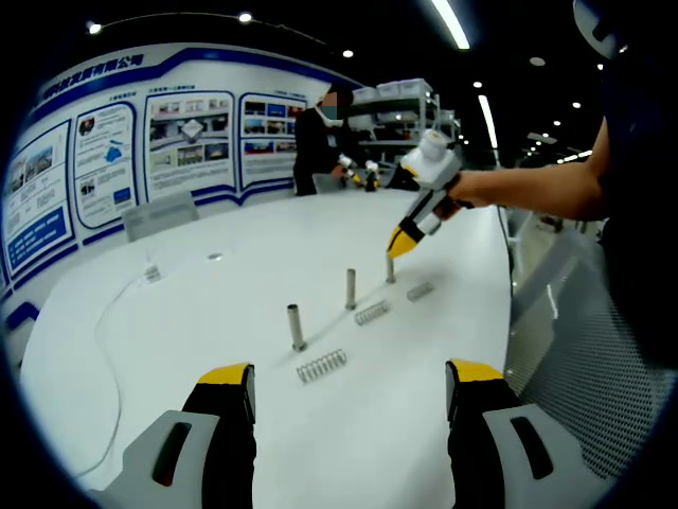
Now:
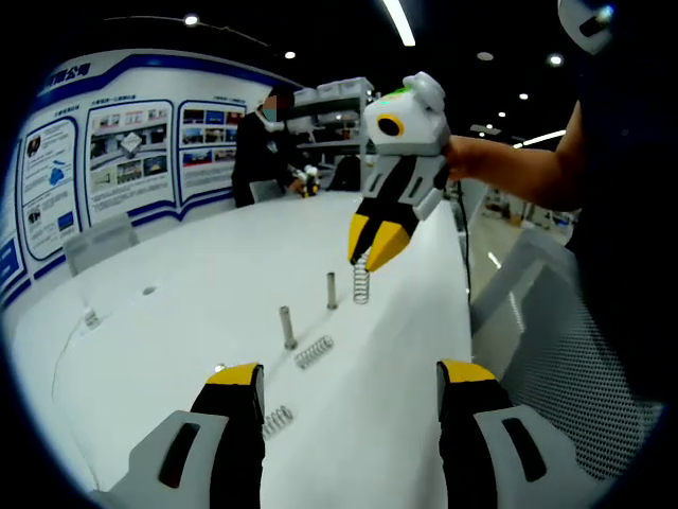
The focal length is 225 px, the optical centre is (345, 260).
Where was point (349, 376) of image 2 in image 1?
[397, 338]
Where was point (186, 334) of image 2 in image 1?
[250, 292]
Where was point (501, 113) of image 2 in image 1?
[556, 122]
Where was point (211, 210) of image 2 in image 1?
[271, 197]
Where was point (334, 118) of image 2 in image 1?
[394, 117]
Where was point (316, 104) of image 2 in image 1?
[376, 103]
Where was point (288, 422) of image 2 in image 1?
[338, 369]
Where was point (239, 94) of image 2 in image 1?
[299, 90]
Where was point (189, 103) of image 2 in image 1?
[250, 95]
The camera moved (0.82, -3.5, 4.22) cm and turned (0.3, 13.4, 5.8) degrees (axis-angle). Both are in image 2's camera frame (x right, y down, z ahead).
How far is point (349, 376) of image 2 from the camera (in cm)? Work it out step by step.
Same point in image 1: (397, 338)
Lens distortion: too large to triangulate
Depth by eye ~ 22.3 cm
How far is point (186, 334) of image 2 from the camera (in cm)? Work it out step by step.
Same point in image 1: (250, 292)
Lens distortion: too large to triangulate
Depth by eye ~ 26.0 cm
